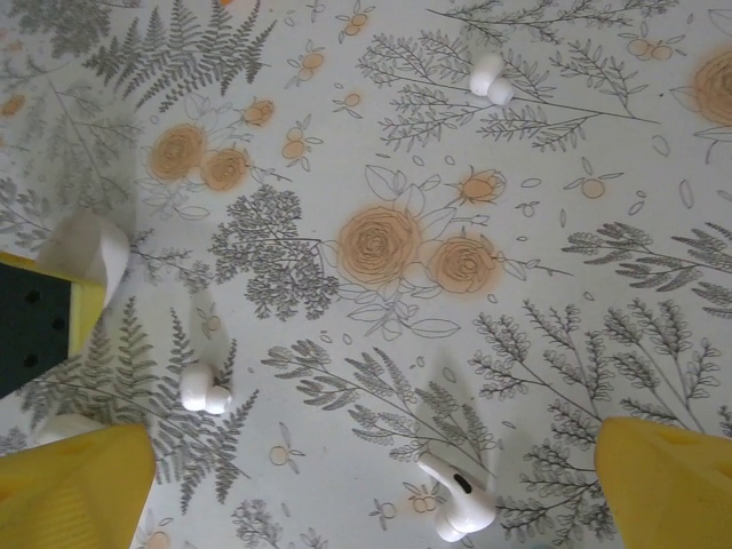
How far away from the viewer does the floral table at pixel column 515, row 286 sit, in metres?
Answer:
The floral table at pixel column 515, row 286 sits about 0.189 metres away.
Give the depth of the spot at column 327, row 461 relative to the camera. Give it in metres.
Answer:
The camera is 0.187 metres from the spot at column 327, row 461.
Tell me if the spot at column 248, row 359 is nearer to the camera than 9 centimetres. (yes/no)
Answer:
No
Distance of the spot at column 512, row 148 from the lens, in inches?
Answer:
The spot at column 512, row 148 sits about 8.3 inches away.
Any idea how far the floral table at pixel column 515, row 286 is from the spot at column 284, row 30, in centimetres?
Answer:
Around 21.7 centimetres.
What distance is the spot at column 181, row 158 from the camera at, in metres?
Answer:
Around 0.269 metres.
